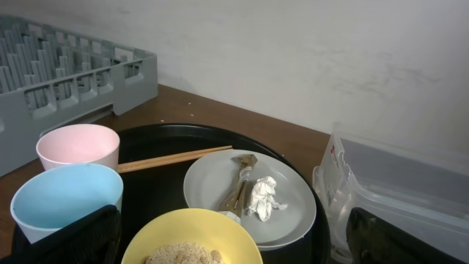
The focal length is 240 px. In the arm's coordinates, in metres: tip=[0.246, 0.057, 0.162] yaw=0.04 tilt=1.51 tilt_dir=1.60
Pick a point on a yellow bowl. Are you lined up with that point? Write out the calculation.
Yellow bowl: at (201, 226)
Spot straight below the gripper: below the image
Offset right in the image ≈ -0.010 m
Offset up in the image ≈ 0.105 m
Image right, in the arm's axes = (cos(yaw), sin(yaw)) = (cos(0.04), sin(0.04)) = (0.999, 0.040)
Image up, in the arm's axes = (-sin(yaw), cos(yaw)) = (-0.040, 0.999)
Move = offset right · image right + offset up · image up = -0.010 · (0.999, 0.040) + 0.105 · (-0.040, 0.999) = (-0.014, 0.104) m
New position = tip + move = (0.246, 0.057) + (-0.014, 0.104) = (0.232, 0.161) m
Length of the move = √((-0.014)² + 0.104²) = 0.105 m
Lined up (within 0.02 m)? 0.105 ≥ 0.02, so no
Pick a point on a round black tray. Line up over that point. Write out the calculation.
Round black tray: at (154, 195)
Spot straight below the gripper: below the image
Offset right in the image ≈ -0.078 m
Offset up in the image ≈ 0.173 m
Image right, in the arm's axes = (cos(yaw), sin(yaw)) = (cos(0.04), sin(0.04)) = (0.999, 0.040)
Image up, in the arm's axes = (-sin(yaw), cos(yaw)) = (-0.040, 0.999)
Move = offset right · image right + offset up · image up = -0.078 · (0.999, 0.040) + 0.173 · (-0.040, 0.999) = (-0.085, 0.170) m
New position = tip + move = (0.246, 0.057) + (-0.085, 0.170) = (0.161, 0.227) m
Length of the move = √((-0.085)² + 0.170²) = 0.190 m
Lined up before moving (within 0.02 m)? 0.190 ≥ 0.02, so no
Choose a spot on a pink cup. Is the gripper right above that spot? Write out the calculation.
Pink cup: at (83, 143)
Spot straight below the gripper: below the image
Offset right in the image ≈ -0.163 m
Offset up in the image ≈ 0.175 m
Image right, in the arm's axes = (cos(yaw), sin(yaw)) = (cos(0.04), sin(0.04)) = (0.999, 0.040)
Image up, in the arm's axes = (-sin(yaw), cos(yaw)) = (-0.040, 0.999)
Move = offset right · image right + offset up · image up = -0.163 · (0.999, 0.040) + 0.175 · (-0.040, 0.999) = (-0.170, 0.168) m
New position = tip + move = (0.246, 0.057) + (-0.170, 0.168) = (0.076, 0.225) m
Length of the move = √((-0.170)² + 0.168²) = 0.239 m
Lined up (within 0.02 m)? 0.239 ≥ 0.02, so no
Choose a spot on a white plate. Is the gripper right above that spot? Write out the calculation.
White plate: at (212, 172)
Spot straight below the gripper: below the image
Offset right in the image ≈ -0.004 m
Offset up in the image ≈ 0.231 m
Image right, in the arm's axes = (cos(yaw), sin(yaw)) = (cos(0.04), sin(0.04)) = (0.999, 0.040)
Image up, in the arm's axes = (-sin(yaw), cos(yaw)) = (-0.040, 0.999)
Move = offset right · image right + offset up · image up = -0.004 · (0.999, 0.040) + 0.231 · (-0.040, 0.999) = (-0.013, 0.231) m
New position = tip + move = (0.246, 0.057) + (-0.013, 0.231) = (0.233, 0.288) m
Length of the move = √((-0.013)² + 0.231²) = 0.231 m
Lined up (within 0.02 m)? 0.231 ≥ 0.02, so no
